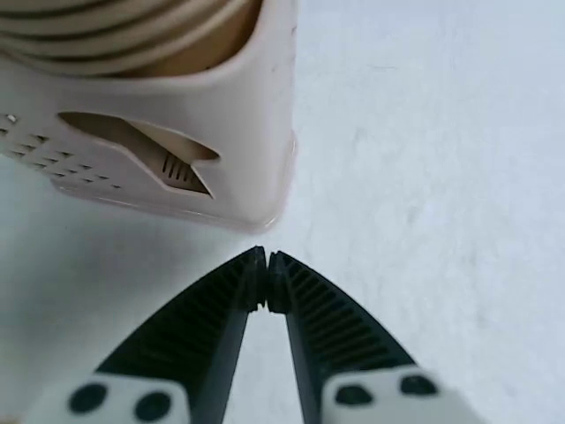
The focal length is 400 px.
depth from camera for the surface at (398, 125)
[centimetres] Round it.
25 centimeters
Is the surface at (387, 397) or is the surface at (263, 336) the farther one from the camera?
the surface at (263, 336)
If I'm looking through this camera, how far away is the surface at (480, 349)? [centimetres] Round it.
22 centimeters
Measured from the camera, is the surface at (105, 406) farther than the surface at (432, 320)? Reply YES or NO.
NO
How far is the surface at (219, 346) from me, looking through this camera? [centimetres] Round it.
9 centimeters
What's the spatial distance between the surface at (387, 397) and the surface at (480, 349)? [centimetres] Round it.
17 centimeters
